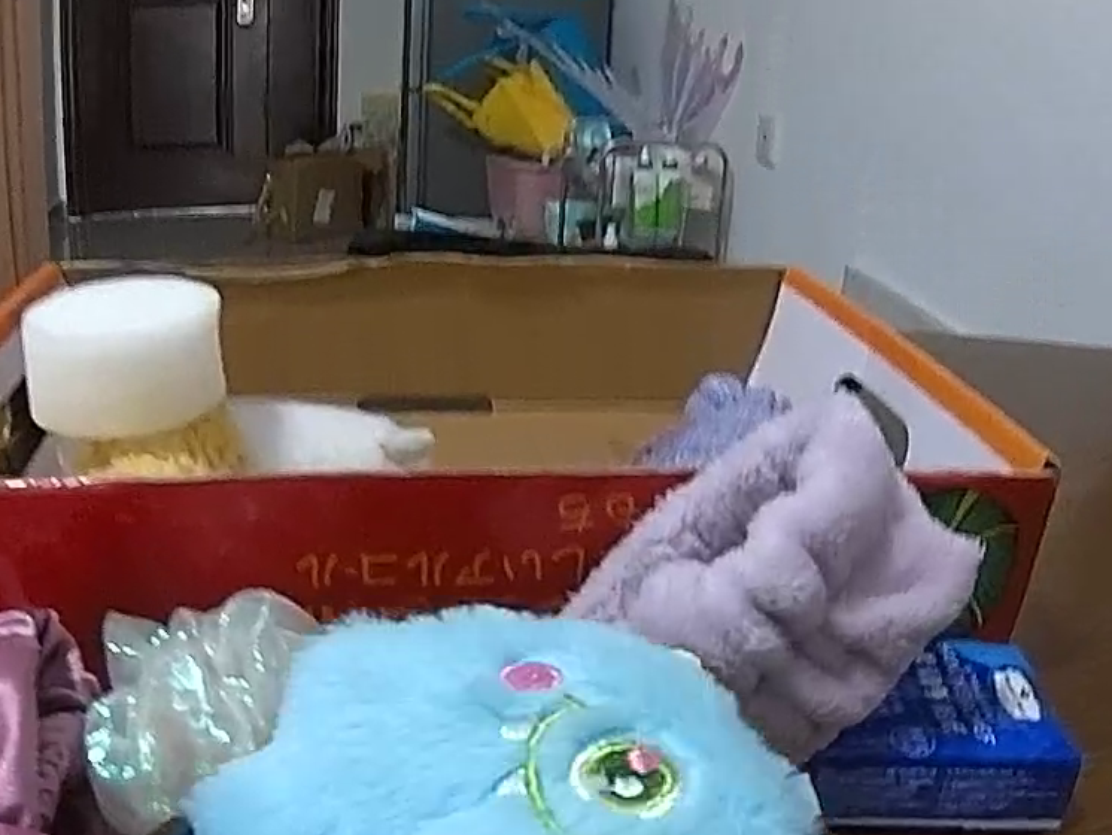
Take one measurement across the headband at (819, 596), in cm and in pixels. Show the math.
Physical span ≈ 6.4 cm
Endpoints: (687, 476), (904, 673)
Span in pixels = √((904 − 687)² + (673 − 476)²) = 293 px
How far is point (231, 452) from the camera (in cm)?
31.8
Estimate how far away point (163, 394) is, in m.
0.30
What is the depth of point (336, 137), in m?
4.38
